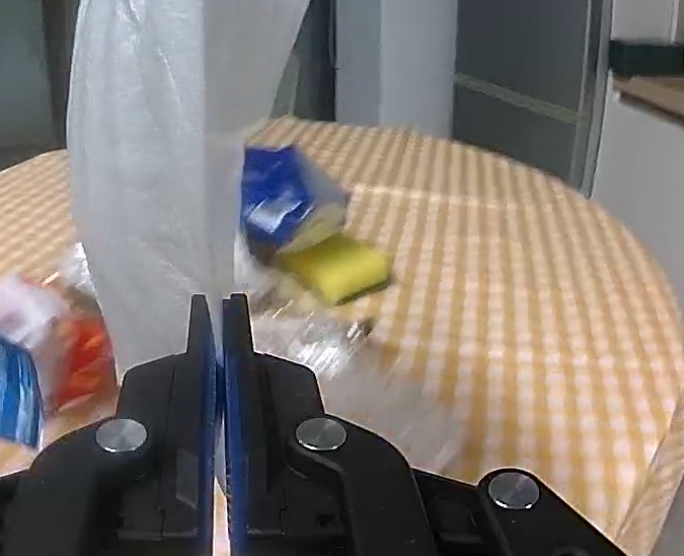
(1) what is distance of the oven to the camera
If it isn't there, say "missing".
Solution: missing
(2) yellow sponge visible? Yes or no?
Solution: yes
(3) Find a red-and-white packet. Give the pixel, then the depth in centimeters. If it isn't there, say "missing".
Solution: (x=54, y=332), 31.5 centimeters
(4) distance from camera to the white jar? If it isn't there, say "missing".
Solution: missing
(5) depth from camera for point (x=2, y=84)
Solution: about 189.8 centimeters
(6) How far away does the blue packet at (x=278, y=181) sit from the point where this was shot? If it isn't there, say "missing".
Solution: about 45.3 centimeters
